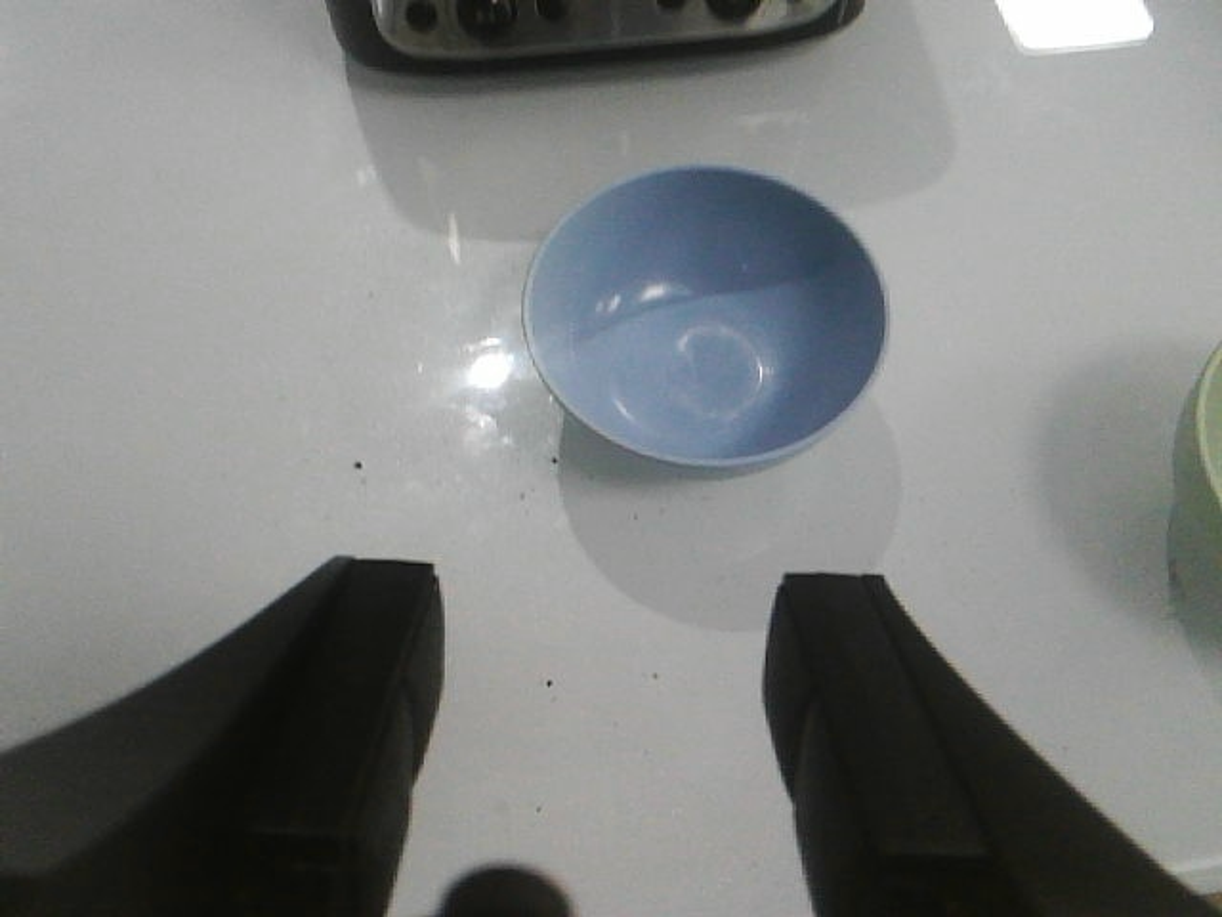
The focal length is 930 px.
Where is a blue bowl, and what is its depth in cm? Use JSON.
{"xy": [707, 310], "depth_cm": 39.7}
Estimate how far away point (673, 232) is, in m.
0.390
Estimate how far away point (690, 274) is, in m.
0.398
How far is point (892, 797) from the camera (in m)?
0.079
